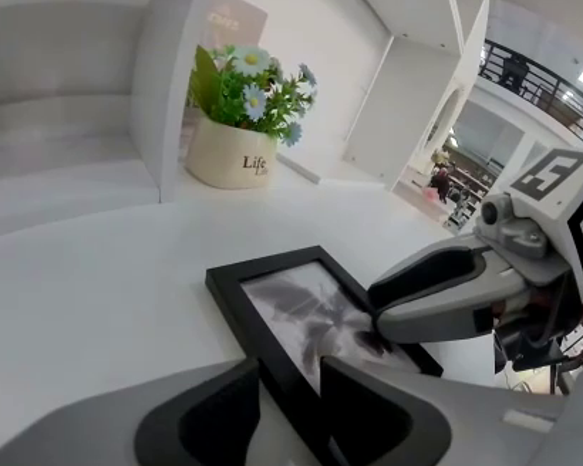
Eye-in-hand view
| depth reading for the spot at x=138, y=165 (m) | 0.227 |
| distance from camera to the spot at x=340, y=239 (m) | 0.274 |
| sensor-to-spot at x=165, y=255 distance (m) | 0.152 |
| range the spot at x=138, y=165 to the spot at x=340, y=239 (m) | 0.270 |
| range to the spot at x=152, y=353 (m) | 0.093 |
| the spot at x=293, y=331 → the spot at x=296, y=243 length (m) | 0.116 |
